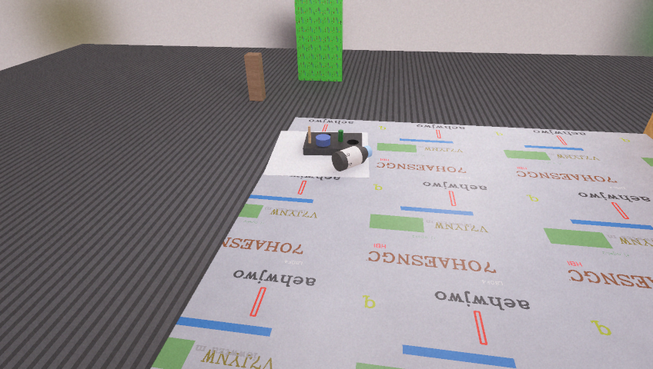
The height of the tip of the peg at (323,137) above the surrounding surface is 1.9 centimetres.
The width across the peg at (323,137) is 3.9 centimetres.
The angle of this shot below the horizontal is 32°.
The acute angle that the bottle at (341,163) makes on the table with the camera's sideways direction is 34°.
